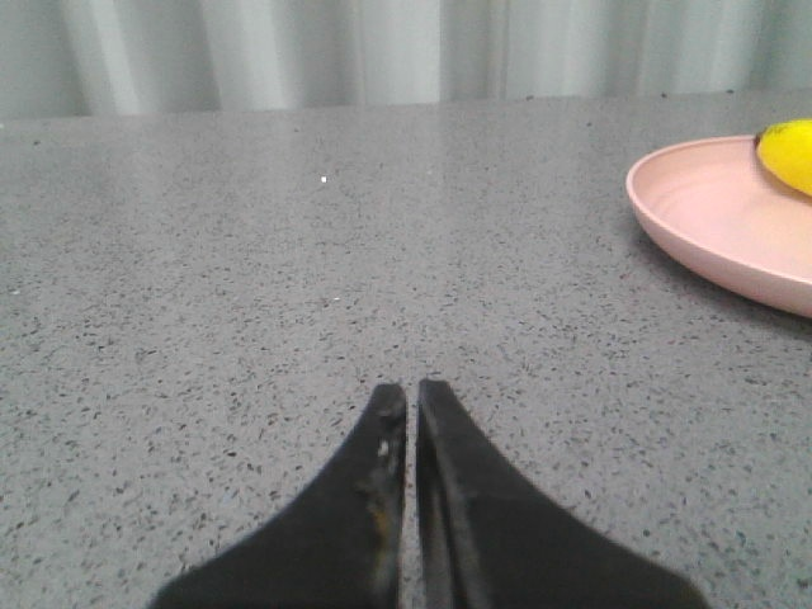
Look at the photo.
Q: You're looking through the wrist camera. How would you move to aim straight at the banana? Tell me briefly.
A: It needs 21.3 centimeters to the right and 2.0 centimeters up.
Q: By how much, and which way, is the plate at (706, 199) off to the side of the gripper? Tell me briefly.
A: Best guess: 17.5 centimeters to the right.
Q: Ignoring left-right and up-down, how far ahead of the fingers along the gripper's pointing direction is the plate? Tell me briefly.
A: About 25.3 centimeters.
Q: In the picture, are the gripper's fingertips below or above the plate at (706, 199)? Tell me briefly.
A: The gripper's fingertips appear below the plate at (706, 199) in the picture.
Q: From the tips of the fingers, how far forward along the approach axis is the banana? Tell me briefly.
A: Looks like 25.4 centimeters.
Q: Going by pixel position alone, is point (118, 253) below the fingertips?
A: No.
